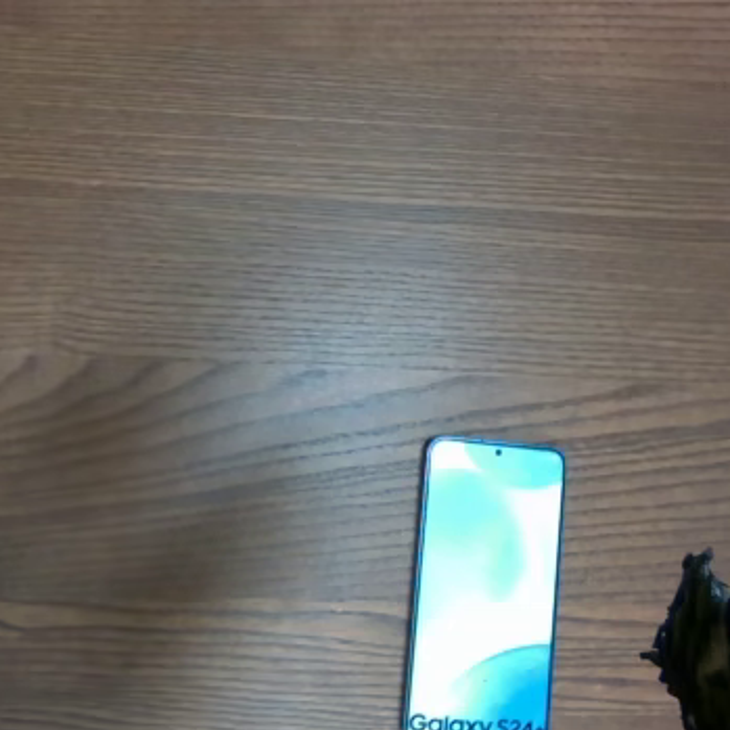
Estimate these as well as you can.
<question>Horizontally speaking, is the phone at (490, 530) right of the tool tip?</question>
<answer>yes</answer>
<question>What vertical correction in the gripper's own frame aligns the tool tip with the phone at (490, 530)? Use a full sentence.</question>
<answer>In gripper coordinates, the vertical correction needed to align with the phone at (490, 530) is 6.0 inches down.</answer>
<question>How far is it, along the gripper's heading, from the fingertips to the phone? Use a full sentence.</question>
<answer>Moving straight along its axis, the tool tip reaches the level of the phone after 8.2 inches.</answer>
